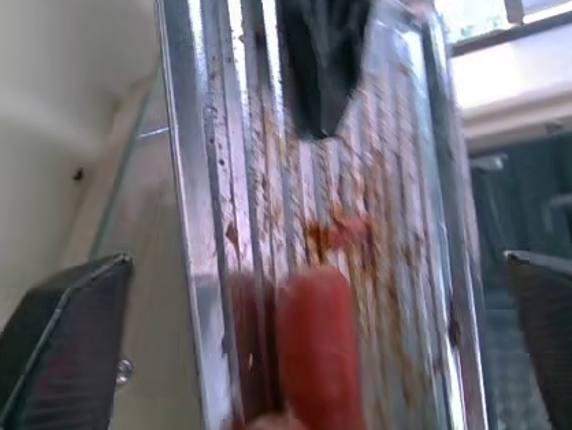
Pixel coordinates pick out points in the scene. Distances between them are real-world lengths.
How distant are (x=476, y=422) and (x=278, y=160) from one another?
131 millimetres

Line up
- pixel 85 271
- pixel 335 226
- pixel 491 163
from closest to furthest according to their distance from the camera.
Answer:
pixel 85 271 < pixel 335 226 < pixel 491 163

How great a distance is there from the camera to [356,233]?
0.157m

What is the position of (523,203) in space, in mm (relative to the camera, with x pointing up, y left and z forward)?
(7, -143, 339)

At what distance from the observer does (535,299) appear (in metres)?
0.093

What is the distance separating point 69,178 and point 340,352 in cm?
14.3

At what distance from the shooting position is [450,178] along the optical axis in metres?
0.211

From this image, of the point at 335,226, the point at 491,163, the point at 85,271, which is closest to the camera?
the point at 85,271

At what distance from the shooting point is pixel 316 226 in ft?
0.459

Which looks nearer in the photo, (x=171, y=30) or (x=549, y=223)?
(x=171, y=30)

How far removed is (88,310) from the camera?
76 millimetres

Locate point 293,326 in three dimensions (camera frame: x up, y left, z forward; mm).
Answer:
(-20, -1, 96)

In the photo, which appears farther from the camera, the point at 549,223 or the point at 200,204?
the point at 549,223

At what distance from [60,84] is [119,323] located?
0.146 m

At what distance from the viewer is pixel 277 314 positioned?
102mm

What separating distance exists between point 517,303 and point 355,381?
3.4cm

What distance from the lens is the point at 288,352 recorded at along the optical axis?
0.314ft

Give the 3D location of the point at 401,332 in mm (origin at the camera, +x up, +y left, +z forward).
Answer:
(-37, -36, 173)

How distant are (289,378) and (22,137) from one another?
0.140m

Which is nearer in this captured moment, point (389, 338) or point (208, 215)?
point (208, 215)

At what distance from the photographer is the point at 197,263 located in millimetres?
100

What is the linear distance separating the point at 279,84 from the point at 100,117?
12.4 centimetres

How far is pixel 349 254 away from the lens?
15.4cm
